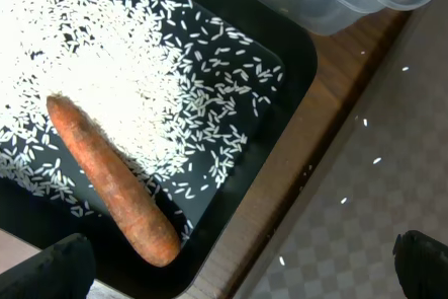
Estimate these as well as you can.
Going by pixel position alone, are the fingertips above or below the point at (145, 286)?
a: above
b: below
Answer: a
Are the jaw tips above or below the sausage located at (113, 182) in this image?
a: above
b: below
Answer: b
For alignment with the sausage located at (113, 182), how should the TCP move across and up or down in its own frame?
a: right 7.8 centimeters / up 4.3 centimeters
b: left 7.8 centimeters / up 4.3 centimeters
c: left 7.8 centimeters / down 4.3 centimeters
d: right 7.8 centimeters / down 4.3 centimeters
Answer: c
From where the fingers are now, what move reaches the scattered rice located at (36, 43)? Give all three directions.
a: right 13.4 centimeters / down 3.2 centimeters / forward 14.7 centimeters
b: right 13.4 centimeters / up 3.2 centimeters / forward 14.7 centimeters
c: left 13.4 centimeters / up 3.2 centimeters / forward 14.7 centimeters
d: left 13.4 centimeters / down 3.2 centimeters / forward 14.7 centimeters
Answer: c
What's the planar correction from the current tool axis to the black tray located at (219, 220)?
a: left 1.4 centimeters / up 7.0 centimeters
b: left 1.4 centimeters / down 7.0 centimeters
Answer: b
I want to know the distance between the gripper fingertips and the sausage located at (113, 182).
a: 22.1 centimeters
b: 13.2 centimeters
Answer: b
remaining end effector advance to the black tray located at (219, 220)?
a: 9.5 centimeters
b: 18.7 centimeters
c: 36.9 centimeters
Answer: a
